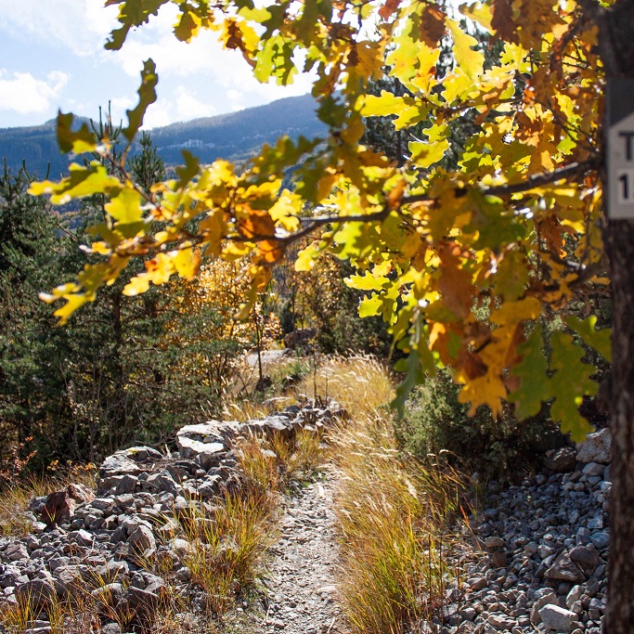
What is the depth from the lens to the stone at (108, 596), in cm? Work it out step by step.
Edge pixels: (90, 592), (124, 592)
True size across the view ≈ 16.5 cm
Size in pixels = 124 - 90 = 34 px
Focal length ≈ 620 px
Distance from the camera = focal length * true size / size in pixels = 620 * 16.5 / 34 = 300.9 cm
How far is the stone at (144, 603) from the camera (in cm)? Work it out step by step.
Edge pixels: (124, 595), (156, 607)
True size across the view ≈ 16.7 cm
Size in pixels = sqrt((156 - 124)^2 + (607 - 595)^2) = 34 px
Distance from the camera = focal length * true size / size in pixels = 620 * 16.7 / 34 = 304.5 cm
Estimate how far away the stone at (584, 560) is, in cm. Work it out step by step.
Edge pixels: (572, 548), (592, 572)
True size across the view ≈ 14.1 cm
Size in pixels = sqrt((592 - 572)^2 + (572 - 548)^2) = 31 px
Distance from the camera = focal length * true size / size in pixels = 620 * 14.1 / 31 = 282.0 cm
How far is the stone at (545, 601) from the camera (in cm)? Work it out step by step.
Edge pixels: (530, 619), (556, 594)
True size across the view ≈ 15.6 cm
Size in pixels = sqrt((556 - 530)^2 + (619 - 594)^2) = 36 px
Distance from the camera = focal length * true size / size in pixels = 620 * 15.6 / 36 = 268.7 cm
